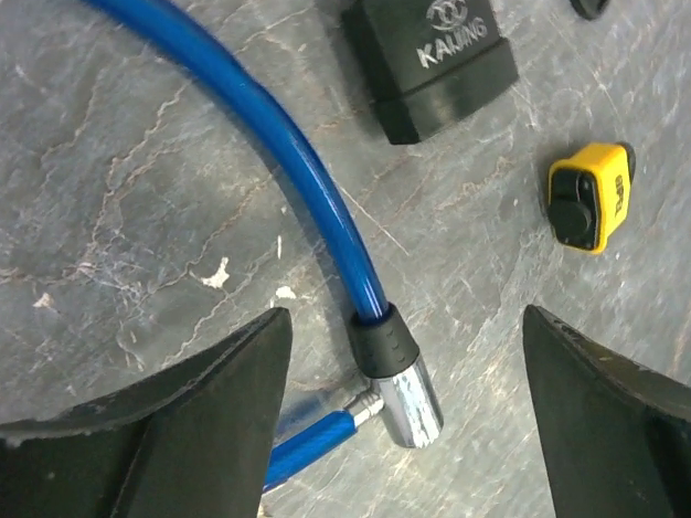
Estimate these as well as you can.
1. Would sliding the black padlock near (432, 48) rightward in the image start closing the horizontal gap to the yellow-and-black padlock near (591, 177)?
Yes
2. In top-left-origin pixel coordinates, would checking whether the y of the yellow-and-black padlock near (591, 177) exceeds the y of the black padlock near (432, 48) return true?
Yes
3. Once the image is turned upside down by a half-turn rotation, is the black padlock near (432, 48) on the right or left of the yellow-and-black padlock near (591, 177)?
Right
